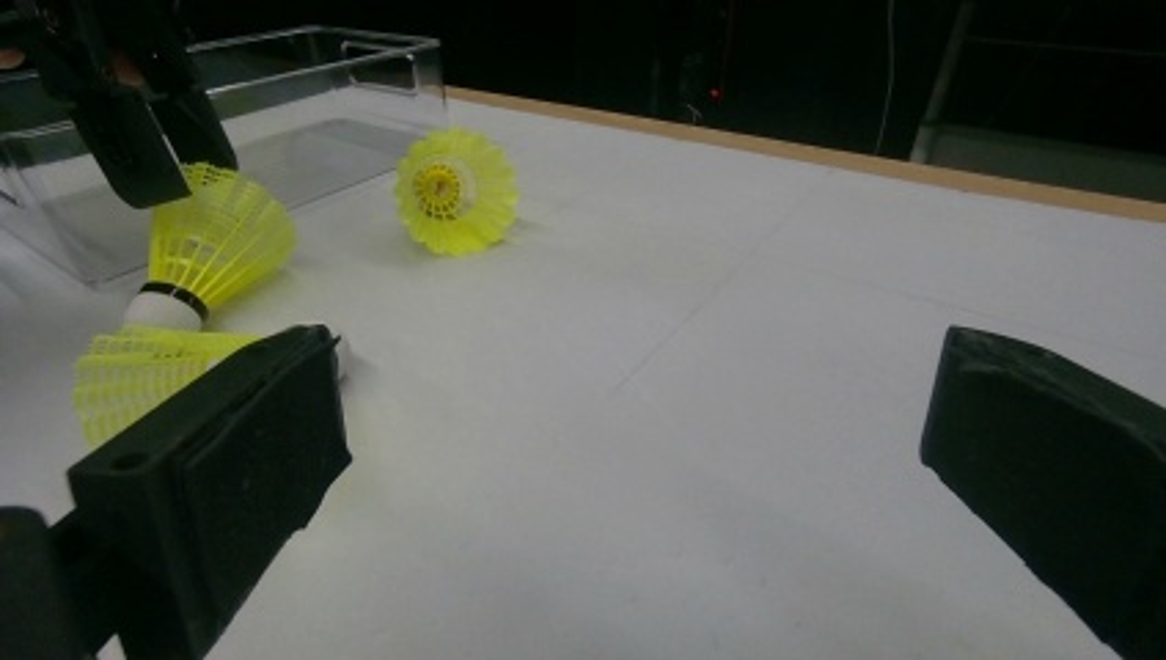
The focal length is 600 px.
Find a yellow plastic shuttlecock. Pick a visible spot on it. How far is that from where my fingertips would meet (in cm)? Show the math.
Where the fingertips would meet: pixel (629, 364), depth ~ 11.2 cm
Yellow plastic shuttlecock: pixel (455, 188), depth ~ 33.0 cm
Forward = object depth - fingertip depth = 33.0 - 11.2 = 21.8 cm
Right of the fingertips ~ -7.9 cm
Down from the fingertips ~ -8.5 cm
Total distance = sqrt(forward**2 + right**2 + down**2) = sqrt(21.8**2 + (-7.9)**2 + (-8.5)**2) = 24.7 cm
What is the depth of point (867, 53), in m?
1.467
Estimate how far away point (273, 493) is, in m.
0.071
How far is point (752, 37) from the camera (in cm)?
168.7
